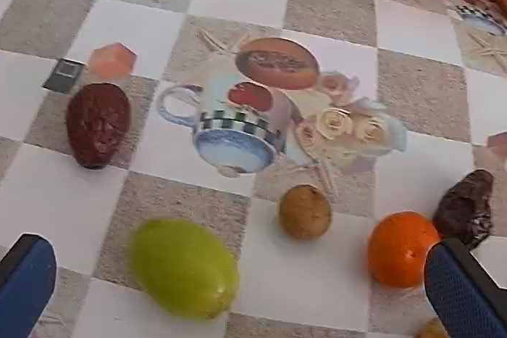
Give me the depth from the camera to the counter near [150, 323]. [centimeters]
Roughly 18.4 cm.

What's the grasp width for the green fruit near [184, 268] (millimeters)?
Roughly 50 mm.

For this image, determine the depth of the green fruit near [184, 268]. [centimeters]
Roughly 16.9 cm.

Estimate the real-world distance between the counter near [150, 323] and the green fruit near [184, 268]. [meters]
Roughly 0.041 m.

